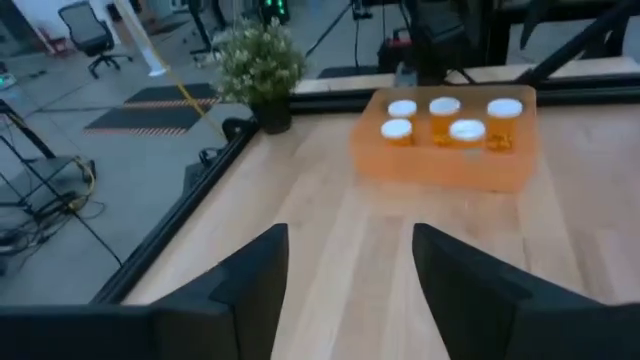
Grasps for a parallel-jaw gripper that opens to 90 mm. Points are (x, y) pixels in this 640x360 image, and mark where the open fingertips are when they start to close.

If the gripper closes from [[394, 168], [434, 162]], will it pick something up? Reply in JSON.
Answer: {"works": false, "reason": "finger_hits_object"}

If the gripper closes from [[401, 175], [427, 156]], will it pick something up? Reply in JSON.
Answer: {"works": true}

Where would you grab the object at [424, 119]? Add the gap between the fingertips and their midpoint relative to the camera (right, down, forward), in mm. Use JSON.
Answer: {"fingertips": [[478, 126], [540, 143]], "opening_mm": 87, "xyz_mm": [267, -70, 465]}

